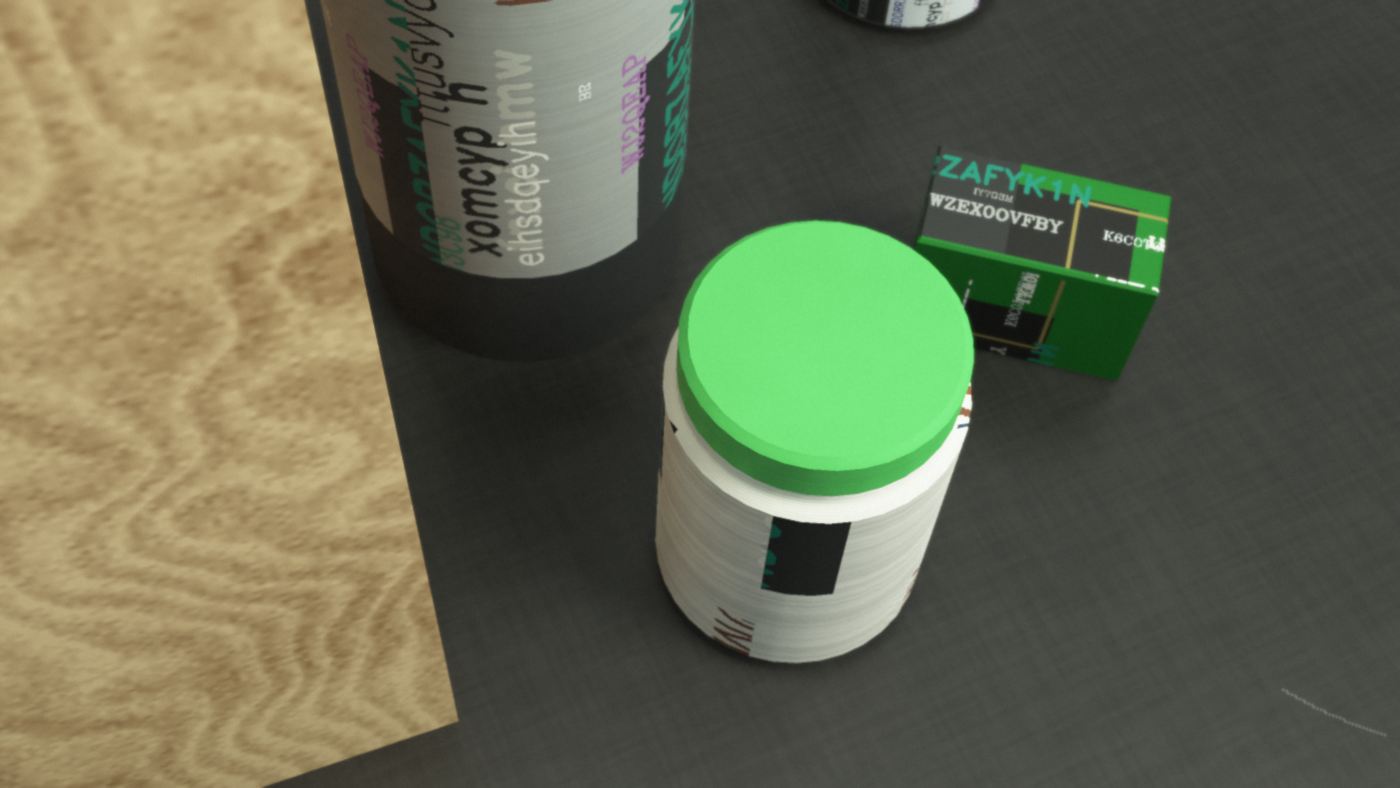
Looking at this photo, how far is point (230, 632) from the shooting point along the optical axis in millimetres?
342

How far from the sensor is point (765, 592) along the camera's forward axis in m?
0.397

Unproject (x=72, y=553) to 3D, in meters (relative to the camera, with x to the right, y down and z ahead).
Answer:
(-0.107, 0.027, 0.297)

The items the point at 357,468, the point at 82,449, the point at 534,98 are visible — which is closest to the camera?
the point at 82,449

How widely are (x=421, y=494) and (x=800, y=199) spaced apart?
142mm

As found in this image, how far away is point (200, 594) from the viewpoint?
1.068 feet

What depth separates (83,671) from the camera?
334 mm

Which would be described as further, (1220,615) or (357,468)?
(1220,615)

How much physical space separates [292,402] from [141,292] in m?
0.042

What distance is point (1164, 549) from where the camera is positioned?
45.6 cm

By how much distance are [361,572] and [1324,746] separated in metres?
0.242

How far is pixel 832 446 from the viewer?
0.351m

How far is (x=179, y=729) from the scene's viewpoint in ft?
1.216

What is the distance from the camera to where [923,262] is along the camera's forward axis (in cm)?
37.5

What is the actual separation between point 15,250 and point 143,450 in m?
0.057

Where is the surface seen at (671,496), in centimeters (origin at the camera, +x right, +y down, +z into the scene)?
(-0.6, 2.3, 39.8)

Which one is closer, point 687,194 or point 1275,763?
point 1275,763
